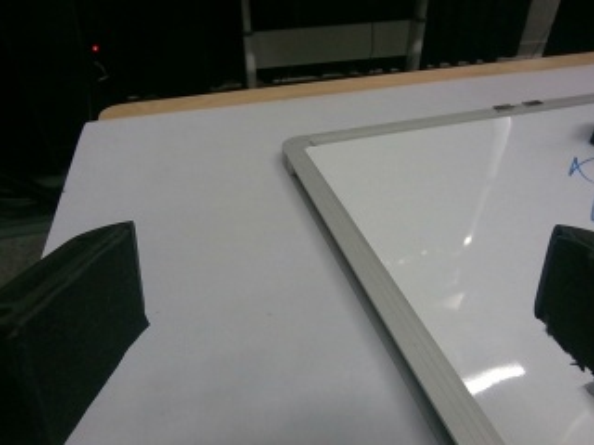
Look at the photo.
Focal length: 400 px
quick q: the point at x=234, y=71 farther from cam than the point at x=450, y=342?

yes

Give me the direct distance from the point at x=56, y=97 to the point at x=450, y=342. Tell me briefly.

Estimated: 53.1 inches.

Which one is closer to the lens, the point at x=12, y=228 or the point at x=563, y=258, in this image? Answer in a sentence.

That would be the point at x=563, y=258.

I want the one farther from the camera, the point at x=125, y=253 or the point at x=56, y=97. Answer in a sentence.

The point at x=56, y=97 is the more distant one.

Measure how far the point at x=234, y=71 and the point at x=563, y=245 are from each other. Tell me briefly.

Approximately 73.9 inches.

